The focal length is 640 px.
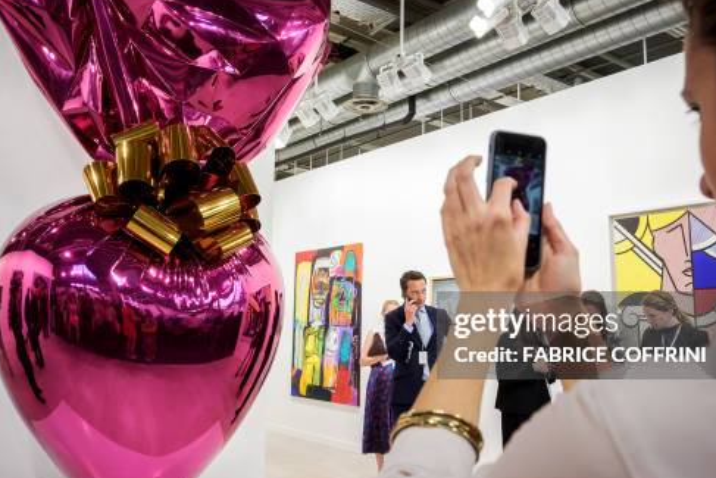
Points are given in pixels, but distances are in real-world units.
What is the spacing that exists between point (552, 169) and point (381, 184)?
1939mm

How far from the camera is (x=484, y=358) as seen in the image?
51cm

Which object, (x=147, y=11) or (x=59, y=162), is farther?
(x=59, y=162)

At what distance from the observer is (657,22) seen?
3.92m

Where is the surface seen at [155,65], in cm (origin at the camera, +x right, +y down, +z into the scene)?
(-30, -25, 93)

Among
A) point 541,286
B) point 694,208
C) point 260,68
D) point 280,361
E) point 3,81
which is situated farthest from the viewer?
point 280,361

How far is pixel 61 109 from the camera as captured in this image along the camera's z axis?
0.92 m

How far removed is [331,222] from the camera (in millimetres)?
6662

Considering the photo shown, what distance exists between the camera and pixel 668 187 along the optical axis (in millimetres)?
3819

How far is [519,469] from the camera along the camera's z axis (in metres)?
0.35

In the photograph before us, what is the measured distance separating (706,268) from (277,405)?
5.07 metres

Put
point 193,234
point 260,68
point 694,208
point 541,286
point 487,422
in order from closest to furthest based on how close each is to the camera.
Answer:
point 541,286 → point 193,234 → point 260,68 → point 694,208 → point 487,422

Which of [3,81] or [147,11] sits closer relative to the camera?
[147,11]

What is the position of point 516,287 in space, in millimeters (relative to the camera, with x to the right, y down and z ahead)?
(131, 40, 525)

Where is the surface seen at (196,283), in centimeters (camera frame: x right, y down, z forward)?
(-21, 6, 81)

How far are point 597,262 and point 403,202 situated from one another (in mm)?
2040

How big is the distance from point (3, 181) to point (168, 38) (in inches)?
19.3

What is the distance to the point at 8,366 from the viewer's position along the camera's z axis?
0.79m

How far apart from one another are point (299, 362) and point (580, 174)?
3.87 m

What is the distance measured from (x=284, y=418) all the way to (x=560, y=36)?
4.97 m

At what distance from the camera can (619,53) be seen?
534 centimetres

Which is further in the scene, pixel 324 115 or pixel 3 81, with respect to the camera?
pixel 324 115

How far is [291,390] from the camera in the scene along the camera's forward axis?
7093 millimetres
